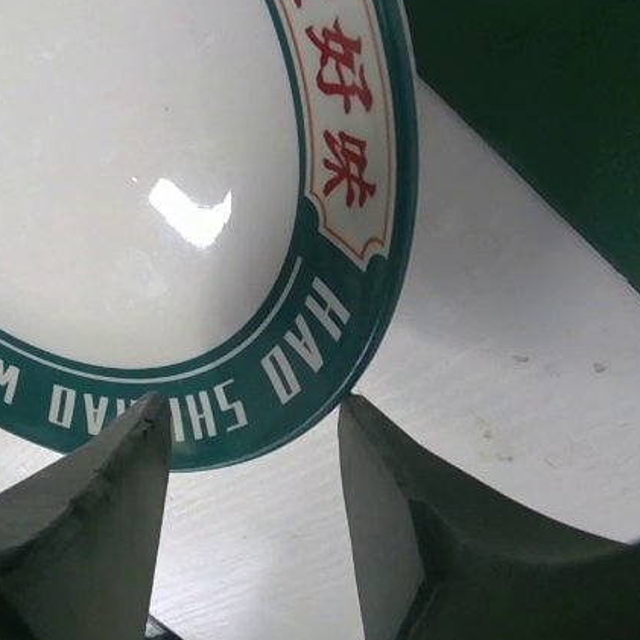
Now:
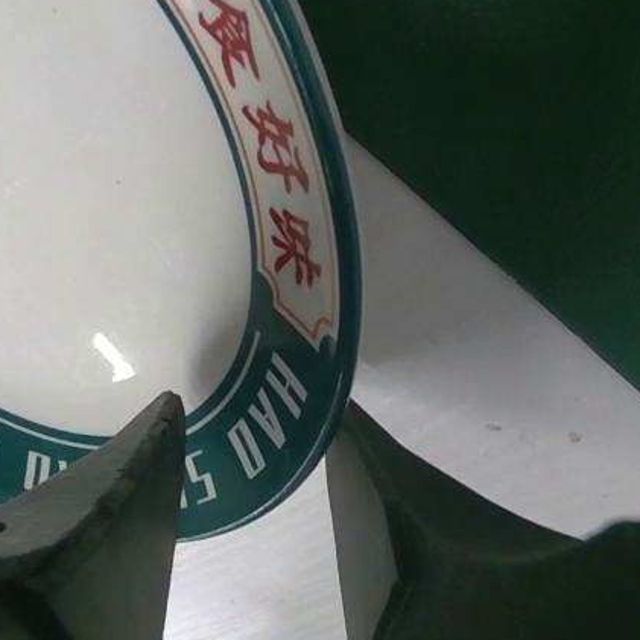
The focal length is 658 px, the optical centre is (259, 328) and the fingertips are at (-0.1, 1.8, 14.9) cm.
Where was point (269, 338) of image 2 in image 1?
[312, 263]
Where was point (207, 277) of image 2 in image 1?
[248, 207]
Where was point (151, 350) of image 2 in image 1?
[184, 282]
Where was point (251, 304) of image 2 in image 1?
[294, 230]
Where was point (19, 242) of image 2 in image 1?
[58, 167]
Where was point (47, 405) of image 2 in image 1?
[74, 339]
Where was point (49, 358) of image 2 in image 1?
[79, 290]
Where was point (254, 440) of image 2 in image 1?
[290, 365]
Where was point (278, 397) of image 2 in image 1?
[318, 321]
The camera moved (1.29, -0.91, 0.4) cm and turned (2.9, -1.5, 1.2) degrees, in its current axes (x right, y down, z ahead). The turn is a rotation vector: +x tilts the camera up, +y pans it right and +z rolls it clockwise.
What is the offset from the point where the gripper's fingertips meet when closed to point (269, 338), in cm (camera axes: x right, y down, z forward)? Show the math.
Match in image 1: (312, 263)
Lens distortion: small
Corrected for the turn = (312, 263) rotated by (-2.9, 1.5, -1.2) degrees = (328, 295)
Disparity in x = 328 − 269 = 59 px
Pixels from centre = 328 − 259 = 69 px
Depth = (focal length × move right − pixels from centre × move ahead) / disparity = (658 × 1.29 − 69 × 0.4) / 59 = (848.82 − 27.6) / 59 = 821.22 / 59 = 13.9 cm
Right of the camera = (x − centre x) × depth / focal length = (269 − 259) × 13.9 / 658 = 0.2 cm
Down from the camera = (y − centre y) × depth / focal length = (338 − 328) × 13.9 / 658 = 0.2 cm
Offset = (right, down, depth) − fingertips = (0.2, 0.2, 13.9) − (-0.1, 1.8, 14.9) = (0.3, -1.6, -1.0) cm
Would the fingertips close on that exact spot? maybe
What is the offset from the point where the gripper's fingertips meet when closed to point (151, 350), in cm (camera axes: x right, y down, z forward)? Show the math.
Match in image 1: (184, 282)
Lens distortion: small
Corrected for the turn = (184, 282) rotated by (-2.9, 1.5, -1.2) degrees = (201, 317)
Disparity in x = 201 − 151 = 50 px
Pixels from centre = 201 − 259 = -58 px
Depth = (focal length × move right − pixels from centre × move ahead) / disparity = (658 × 1.29 − (-58) × 0.4) / 50 = (848.82 − (-23.2)) / 50 = 872.02 / 50 = 17.4 cm
Right of the camera = (x − centre x) × depth / focal length = (151 − 259) × 17.4 / 658 = -2.9 cm
Down from the camera = (y − centre y) × depth / focal length = (350 − 328) × 17.4 / 658 = 0.6 cm
Offset = (right, down, depth) − fingertips = (-2.9, 0.6, 17.4) − (-0.1, 1.8, 14.9) = (-2.8, -1.2, 2.5) cm
Would the fingertips close on that exact spot? no
